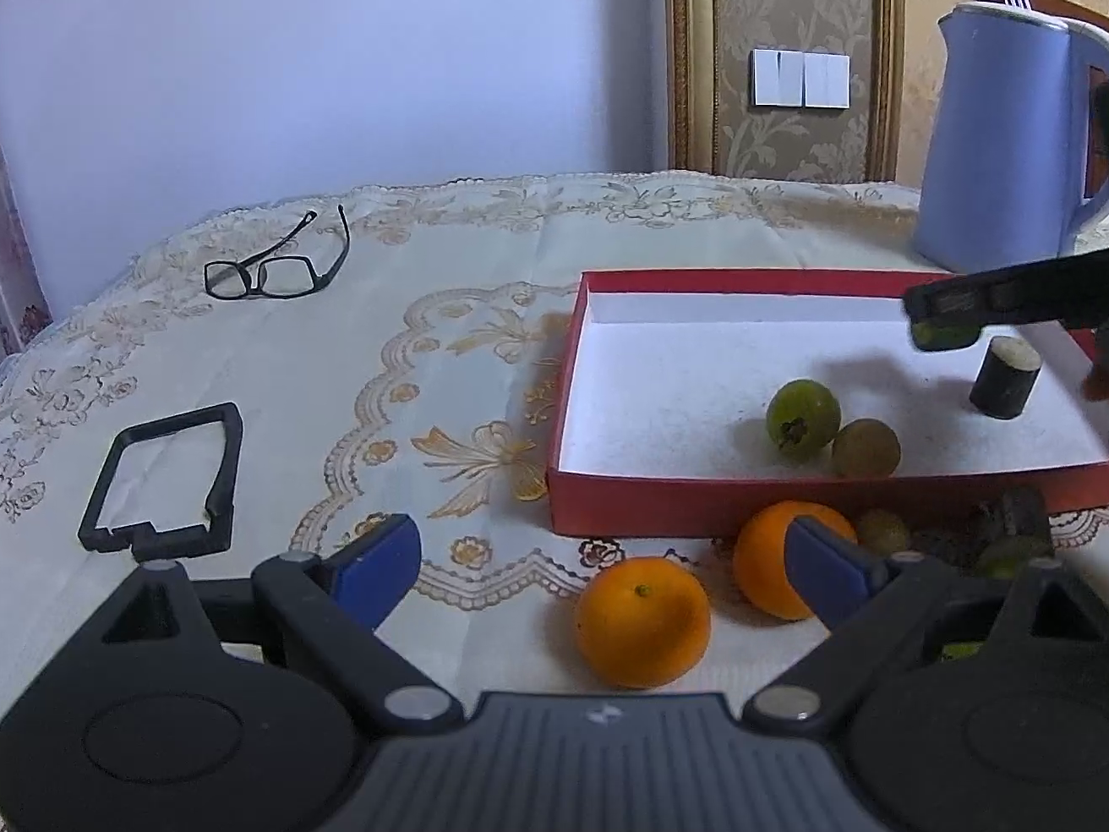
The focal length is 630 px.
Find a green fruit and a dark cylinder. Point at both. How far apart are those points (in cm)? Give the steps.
Green fruit: at (800, 407), depth ≈ 26.3 cm
Dark cylinder: at (1002, 378), depth ≈ 28.3 cm
Difference in the image plane ≈ 12.5 cm
Depth difference = 28.3 - 26.3 = 2.0 cm
Distance = √(difference in the image plane² + depth difference²) = √(12.5² + 2.0²) = 12.7 cm
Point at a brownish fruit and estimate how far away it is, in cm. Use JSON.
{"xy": [866, 448], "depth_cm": 24.9}
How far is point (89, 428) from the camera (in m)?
0.309
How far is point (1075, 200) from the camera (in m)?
0.394
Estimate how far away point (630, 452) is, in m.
0.287
